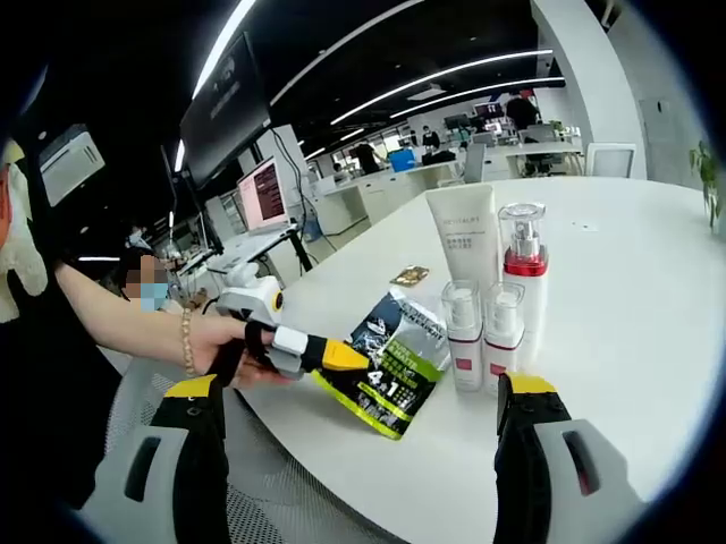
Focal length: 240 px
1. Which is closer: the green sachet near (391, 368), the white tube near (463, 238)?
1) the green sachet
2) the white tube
2
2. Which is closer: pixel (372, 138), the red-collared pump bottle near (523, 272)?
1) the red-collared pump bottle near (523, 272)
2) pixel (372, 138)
1
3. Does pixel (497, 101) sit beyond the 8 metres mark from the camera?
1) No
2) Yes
1
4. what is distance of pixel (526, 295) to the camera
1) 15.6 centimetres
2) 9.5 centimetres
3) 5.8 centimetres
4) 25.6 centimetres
1
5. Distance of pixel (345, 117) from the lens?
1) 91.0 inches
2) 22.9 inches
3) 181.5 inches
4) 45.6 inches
3
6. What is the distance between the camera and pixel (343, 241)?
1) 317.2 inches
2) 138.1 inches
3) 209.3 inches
2
